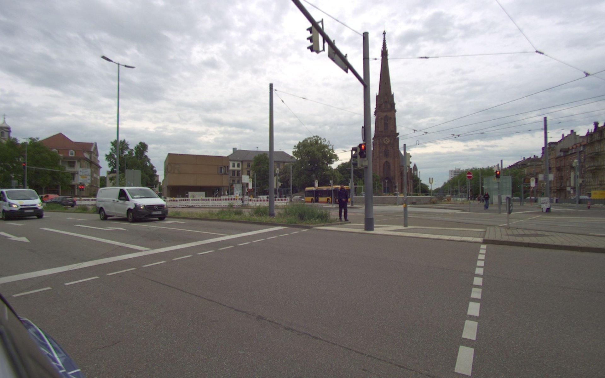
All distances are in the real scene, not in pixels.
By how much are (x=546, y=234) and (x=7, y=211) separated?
27.4 metres

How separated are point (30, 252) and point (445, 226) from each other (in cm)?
1422

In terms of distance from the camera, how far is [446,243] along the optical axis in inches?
322

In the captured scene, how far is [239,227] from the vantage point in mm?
12834

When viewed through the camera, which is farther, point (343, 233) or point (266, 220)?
point (266, 220)

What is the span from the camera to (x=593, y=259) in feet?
20.1

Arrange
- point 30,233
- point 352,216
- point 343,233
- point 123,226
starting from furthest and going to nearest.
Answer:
1. point 352,216
2. point 123,226
3. point 30,233
4. point 343,233

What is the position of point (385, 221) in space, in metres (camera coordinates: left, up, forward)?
(-4.55, -1.68, 16.32)

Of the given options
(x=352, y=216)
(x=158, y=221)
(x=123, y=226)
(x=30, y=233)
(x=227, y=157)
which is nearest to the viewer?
(x=30, y=233)

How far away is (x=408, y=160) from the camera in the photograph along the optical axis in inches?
539

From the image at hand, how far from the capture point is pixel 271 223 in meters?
13.7

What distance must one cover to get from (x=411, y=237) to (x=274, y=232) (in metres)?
4.51

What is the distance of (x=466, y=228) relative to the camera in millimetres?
11766

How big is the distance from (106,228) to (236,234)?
22.4 ft

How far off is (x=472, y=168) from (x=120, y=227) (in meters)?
25.4

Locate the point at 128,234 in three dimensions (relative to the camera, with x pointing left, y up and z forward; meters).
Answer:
(6.15, -1.63, 11.43)

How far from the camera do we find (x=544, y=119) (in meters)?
26.1

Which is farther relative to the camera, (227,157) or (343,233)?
(227,157)

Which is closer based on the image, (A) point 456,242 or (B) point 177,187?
(A) point 456,242

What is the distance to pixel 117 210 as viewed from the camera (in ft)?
56.1

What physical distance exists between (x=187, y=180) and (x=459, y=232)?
43.6 meters

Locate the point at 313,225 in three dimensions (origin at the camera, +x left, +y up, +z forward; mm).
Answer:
(-623, -1468, 12538)

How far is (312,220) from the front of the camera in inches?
554
